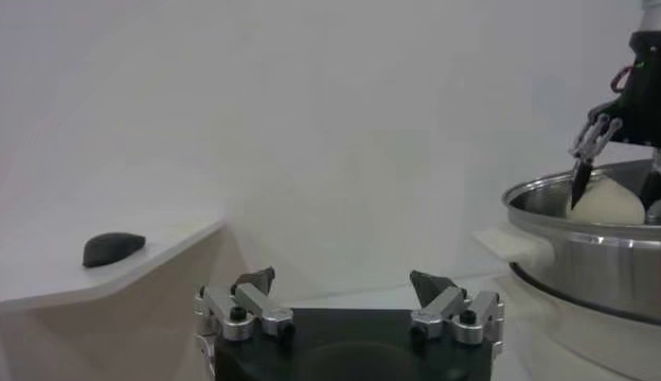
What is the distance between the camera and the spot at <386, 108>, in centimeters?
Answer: The spot at <386, 108> sits about 66.8 cm away.
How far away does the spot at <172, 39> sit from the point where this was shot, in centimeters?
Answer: It's roughly 66.5 cm from the lens.
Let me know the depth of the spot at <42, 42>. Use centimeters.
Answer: The spot at <42, 42> sits about 67.8 cm away.
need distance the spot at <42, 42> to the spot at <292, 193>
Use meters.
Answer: ~0.573 m
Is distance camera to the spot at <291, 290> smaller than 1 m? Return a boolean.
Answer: True
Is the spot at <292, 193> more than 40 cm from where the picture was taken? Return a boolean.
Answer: True
